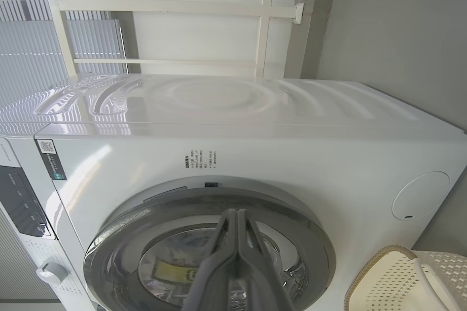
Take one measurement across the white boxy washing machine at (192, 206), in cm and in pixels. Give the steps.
True size ≈ 75.3 cm
Edges: (0, 206), (439, 206)
Size in pixels = 439 − 0 = 439 px
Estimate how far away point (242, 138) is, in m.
0.33
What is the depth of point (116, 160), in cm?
33.7
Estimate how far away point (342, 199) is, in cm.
41.4
